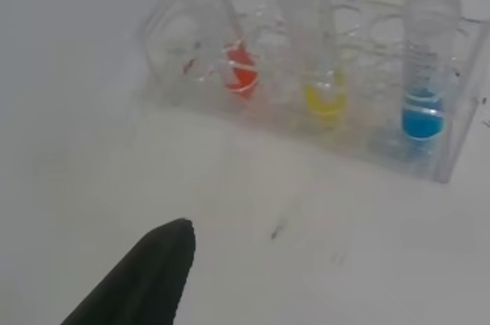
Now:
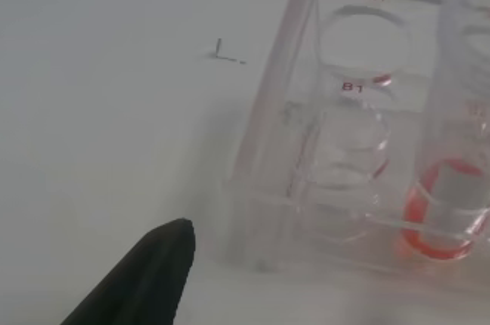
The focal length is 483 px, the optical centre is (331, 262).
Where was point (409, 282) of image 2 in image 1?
[253, 107]
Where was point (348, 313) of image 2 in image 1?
[222, 118]
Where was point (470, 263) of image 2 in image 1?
[284, 102]
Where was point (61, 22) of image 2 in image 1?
out of view
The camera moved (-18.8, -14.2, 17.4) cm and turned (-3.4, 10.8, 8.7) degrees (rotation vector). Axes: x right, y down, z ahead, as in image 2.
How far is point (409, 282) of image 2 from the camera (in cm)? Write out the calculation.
Same point in image 1: (253, 107)
Lens distortion: small
Corrected for the turn = (253, 107) rotated by (3.4, -10.8, -8.7) degrees = (126, 87)
Parallax in x = 126 - 409 = -283 px
Pixels from centre = 126 - 331 = -205 px
Depth = (focal length * move right - pixels from centre * move ahead) / parallax = (483 * (-18.8) - (-205) * 17.4) / (-283) = (-9080.4 - (-3567)) / (-283) = -5513.4 / (-283) = 19.5 cm
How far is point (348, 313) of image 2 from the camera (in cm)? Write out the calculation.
Same point in image 1: (222, 118)
Lens distortion: small
Corrected for the turn = (222, 118) rotated by (3.4, -10.8, -8.7) degrees = (92, 102)
Parallax in x = 92 - 348 = -256 px
Pixels from centre = 92 - 331 = -239 px
Depth = (focal length * move right - pixels from centre * move ahead) / parallax = (483 * (-18.8) - (-239) * 17.4) / (-256) = (-9080.4 - (-4158.6)) / (-256) = -4921.8 / (-256) = 19.2 cm
